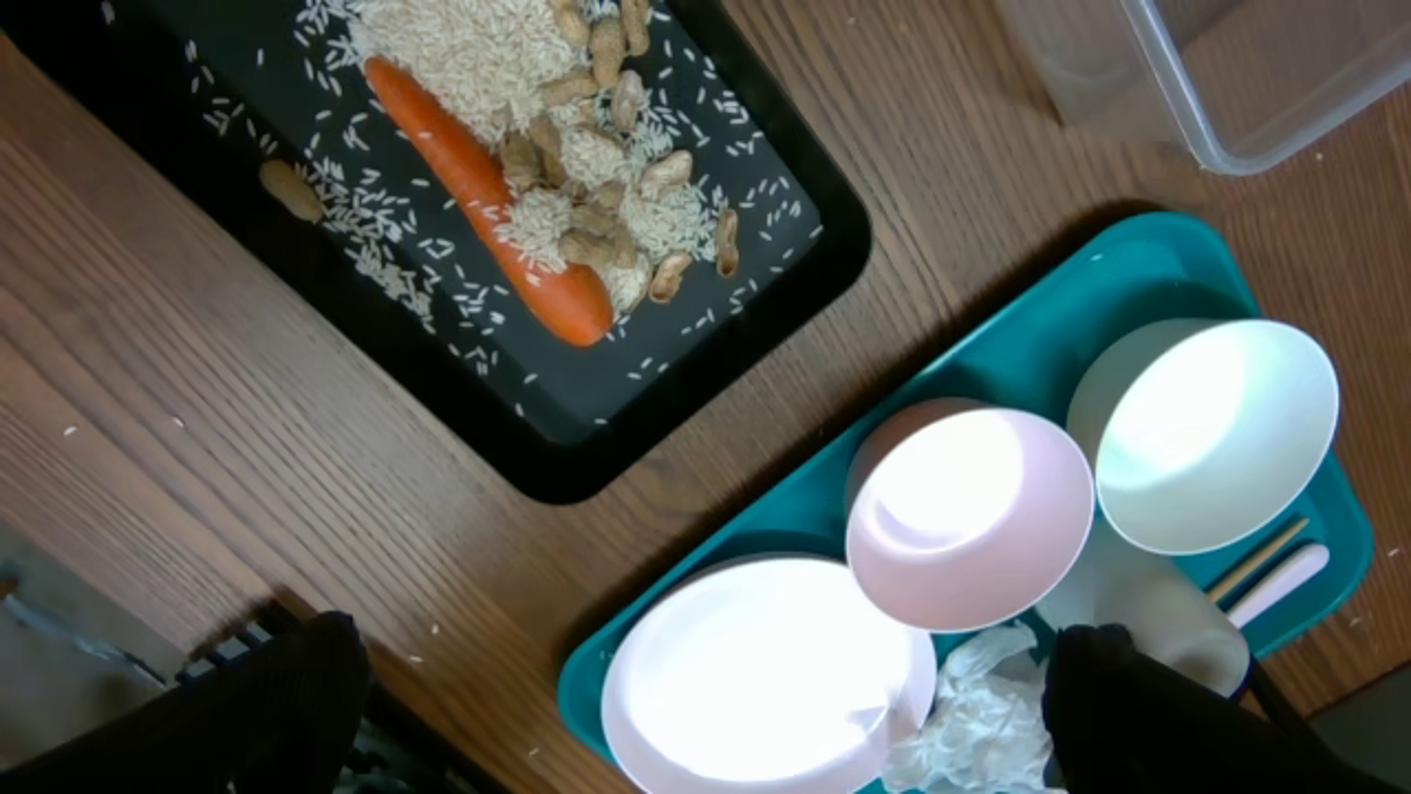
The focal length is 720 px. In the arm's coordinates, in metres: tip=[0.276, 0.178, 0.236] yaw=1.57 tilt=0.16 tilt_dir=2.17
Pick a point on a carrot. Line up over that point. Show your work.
Carrot: at (569, 305)
Where the gripper would land: (634, 284)
Offset right in the image ~ -0.027 m
Offset up in the image ~ -0.005 m
Image right, in the arm's axes = (cos(yaw), sin(yaw)) = (cos(1.57), sin(1.57)) = (0.001, 1.000)
Image up, in the arm's axes = (-sin(yaw), cos(yaw)) = (-1.000, 0.001)
Move = offset right * image right + offset up * image up = -0.027 * (0.001, 1.000) + (-0.005) * (-1.000, 0.001) = (0.005, -0.027) m
Goal = tip + move = (0.276, 0.178) + (0.005, -0.027) = (0.281, 0.151) m
Length of the move = sqrt(0.005**2 + (-0.027)**2) = 0.027 m
Lined up to begin with (within 0.02 m)? 0.027 >= 0.02, so no
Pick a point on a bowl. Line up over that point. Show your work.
Bowl: at (1202, 409)
Where the gripper would land: (634, 284)
Offset right in the image ~ 0.292 m
Offset up in the image ~ -0.068 m
Image right, in the arm's axes = (cos(yaw), sin(yaw)) = (cos(1.57), sin(1.57)) = (0.001, 1.000)
Image up, in the arm's axes = (-sin(yaw), cos(yaw)) = (-1.000, 0.001)
Move = offset right * image right + offset up * image up = 0.292 * (0.001, 1.000) + (-0.068) * (-1.000, 0.001) = (0.068, 0.292) m
Goal = tip + move = (0.276, 0.178) + (0.068, 0.292) = (0.344, 0.470) m
Length of the move = sqrt(0.068**2 + 0.292**2) = 0.300 m
Lined up to begin with (within 0.02 m)? 0.300 >= 0.02, so no
